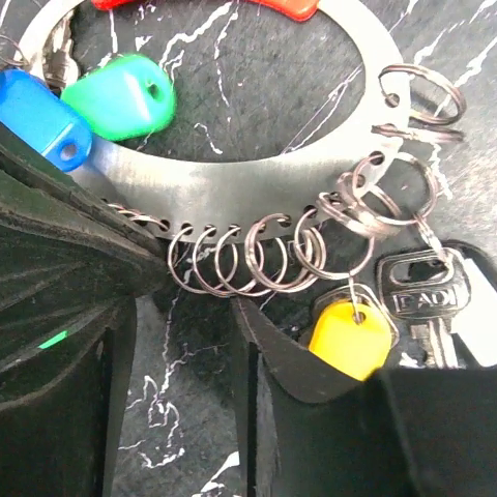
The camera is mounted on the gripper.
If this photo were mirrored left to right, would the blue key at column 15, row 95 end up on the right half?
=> yes
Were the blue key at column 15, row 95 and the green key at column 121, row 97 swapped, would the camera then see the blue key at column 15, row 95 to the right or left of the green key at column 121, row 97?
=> right
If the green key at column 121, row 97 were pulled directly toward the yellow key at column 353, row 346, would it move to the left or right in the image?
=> right
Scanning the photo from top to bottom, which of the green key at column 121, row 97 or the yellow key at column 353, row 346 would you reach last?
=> the yellow key
